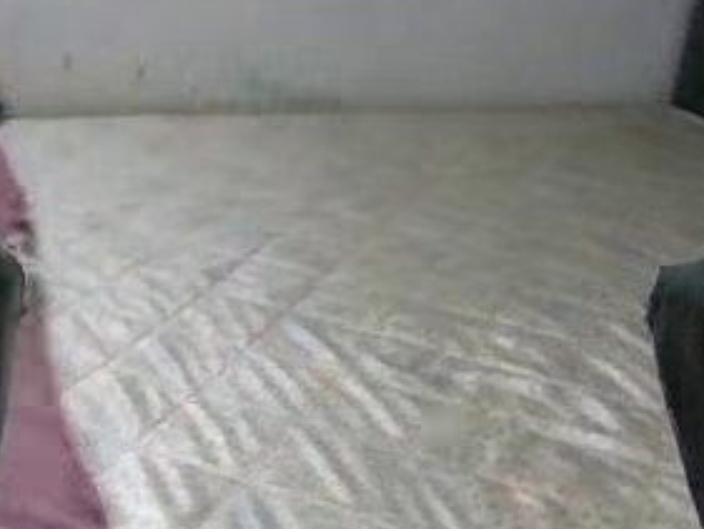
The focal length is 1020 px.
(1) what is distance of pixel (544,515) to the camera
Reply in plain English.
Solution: The distance between the lens and pixel (544,515) is 24.5 inches.
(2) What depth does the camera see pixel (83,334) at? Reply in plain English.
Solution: The camera is separated from pixel (83,334) by 31.3 inches.
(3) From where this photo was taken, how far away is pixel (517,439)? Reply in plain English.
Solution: The camera depth at pixel (517,439) is 27.4 inches.
